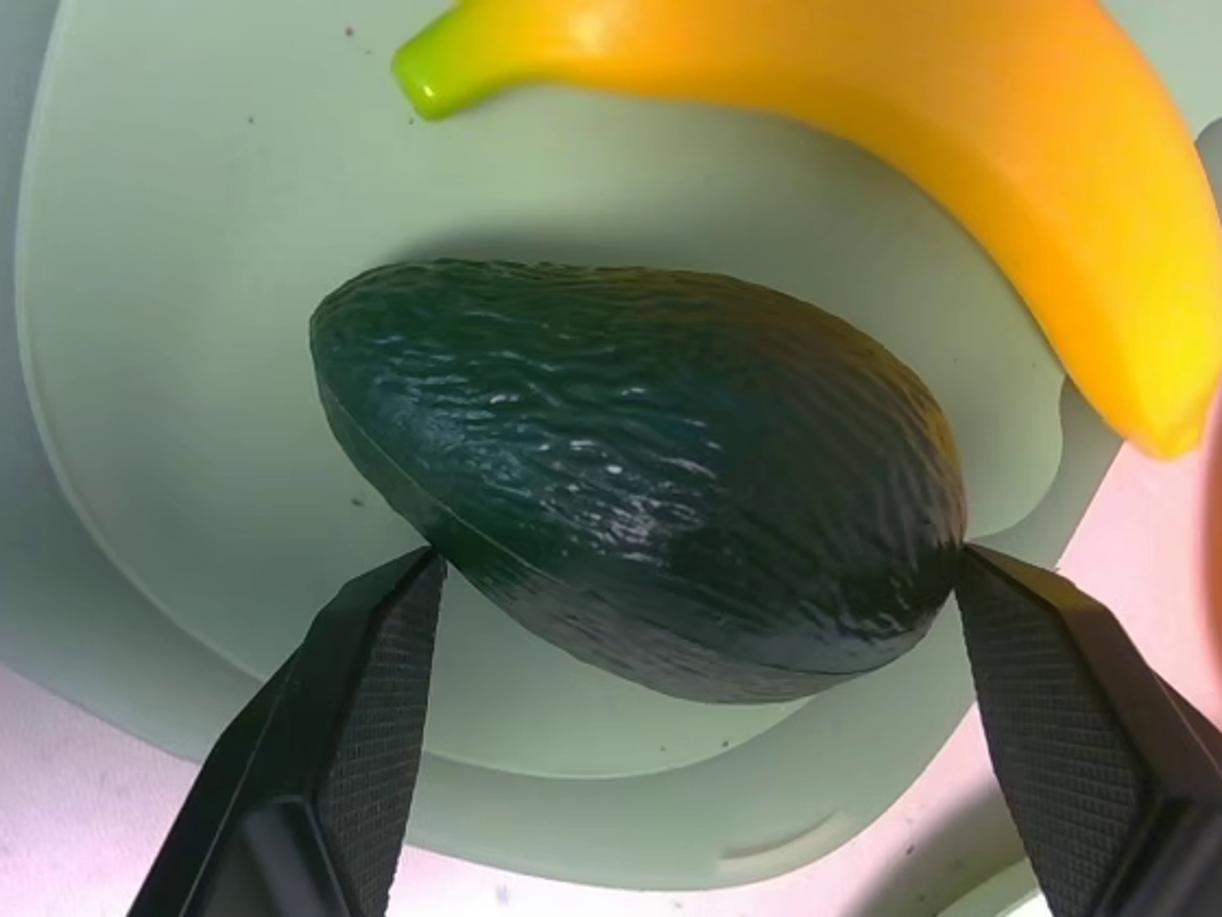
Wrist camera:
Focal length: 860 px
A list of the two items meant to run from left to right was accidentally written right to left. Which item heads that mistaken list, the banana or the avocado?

The banana

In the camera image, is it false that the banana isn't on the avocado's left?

No

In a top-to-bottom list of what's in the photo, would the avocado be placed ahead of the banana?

No

